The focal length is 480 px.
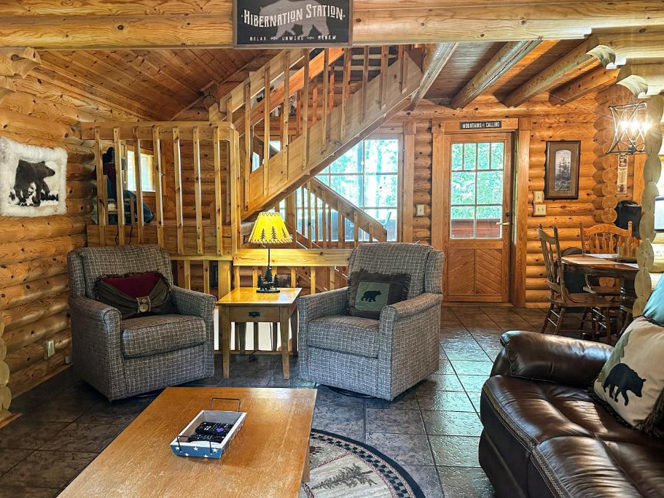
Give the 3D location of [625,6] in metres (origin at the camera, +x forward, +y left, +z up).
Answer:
(2.71, -1.64, 1.36)

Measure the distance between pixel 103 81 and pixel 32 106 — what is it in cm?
93

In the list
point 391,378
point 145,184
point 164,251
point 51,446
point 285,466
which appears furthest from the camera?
point 145,184

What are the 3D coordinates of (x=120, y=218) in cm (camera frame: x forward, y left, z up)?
(389, 175, 25)

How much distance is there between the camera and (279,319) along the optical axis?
336 centimetres

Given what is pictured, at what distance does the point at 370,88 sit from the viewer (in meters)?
4.63

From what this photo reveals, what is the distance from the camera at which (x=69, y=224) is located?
3.78 meters

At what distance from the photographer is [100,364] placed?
2.97 meters

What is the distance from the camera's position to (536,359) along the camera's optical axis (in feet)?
7.01

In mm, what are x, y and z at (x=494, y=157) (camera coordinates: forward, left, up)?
(6049, -2042, 1148)

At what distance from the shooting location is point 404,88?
14.7 ft

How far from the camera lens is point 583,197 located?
5936 millimetres

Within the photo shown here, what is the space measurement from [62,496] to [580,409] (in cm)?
183

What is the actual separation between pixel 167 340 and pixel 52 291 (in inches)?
49.1

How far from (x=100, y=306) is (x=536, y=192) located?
505 cm

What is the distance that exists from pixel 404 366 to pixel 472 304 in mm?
3351

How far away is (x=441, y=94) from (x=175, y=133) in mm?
3415

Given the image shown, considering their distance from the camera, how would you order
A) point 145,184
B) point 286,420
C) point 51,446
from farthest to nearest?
point 145,184 → point 51,446 → point 286,420

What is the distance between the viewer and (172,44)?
2783 millimetres

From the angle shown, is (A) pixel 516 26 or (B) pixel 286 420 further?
(A) pixel 516 26

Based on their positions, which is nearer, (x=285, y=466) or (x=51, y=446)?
(x=285, y=466)

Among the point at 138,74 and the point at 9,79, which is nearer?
the point at 9,79

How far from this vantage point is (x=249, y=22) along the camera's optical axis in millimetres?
2715
